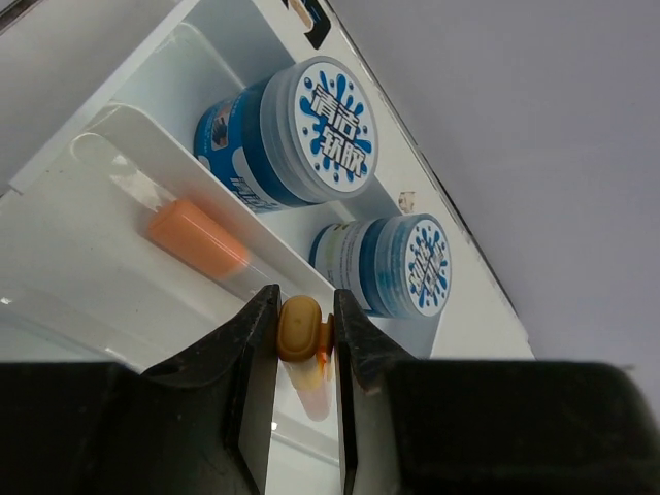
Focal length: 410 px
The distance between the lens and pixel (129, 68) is 6 in.
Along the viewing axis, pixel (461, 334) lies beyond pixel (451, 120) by 3 in.
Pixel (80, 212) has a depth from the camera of 6 in.
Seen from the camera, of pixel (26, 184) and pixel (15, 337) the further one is pixel (15, 337).
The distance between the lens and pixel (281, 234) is 10 in.
